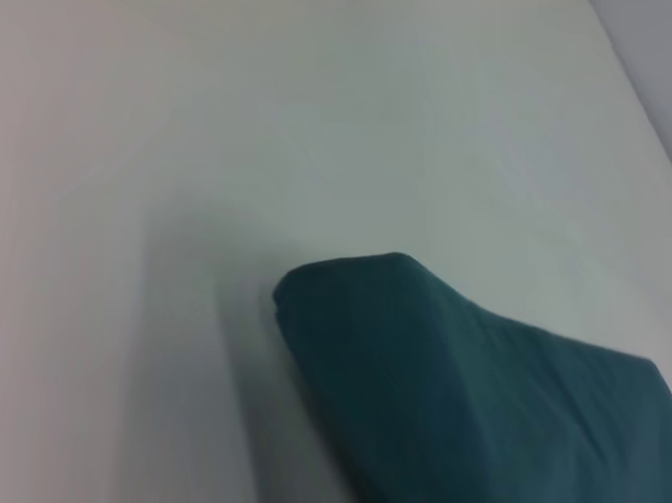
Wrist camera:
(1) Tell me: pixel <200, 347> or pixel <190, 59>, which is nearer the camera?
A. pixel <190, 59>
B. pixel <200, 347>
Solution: B.
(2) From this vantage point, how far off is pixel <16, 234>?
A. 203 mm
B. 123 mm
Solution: A.
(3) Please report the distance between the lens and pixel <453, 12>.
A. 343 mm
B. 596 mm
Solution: B.
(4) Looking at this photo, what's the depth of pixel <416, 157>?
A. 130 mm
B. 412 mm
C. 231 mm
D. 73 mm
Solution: B.
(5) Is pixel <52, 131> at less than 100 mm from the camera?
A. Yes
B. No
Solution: B.
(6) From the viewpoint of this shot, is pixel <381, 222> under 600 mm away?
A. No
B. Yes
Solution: B.
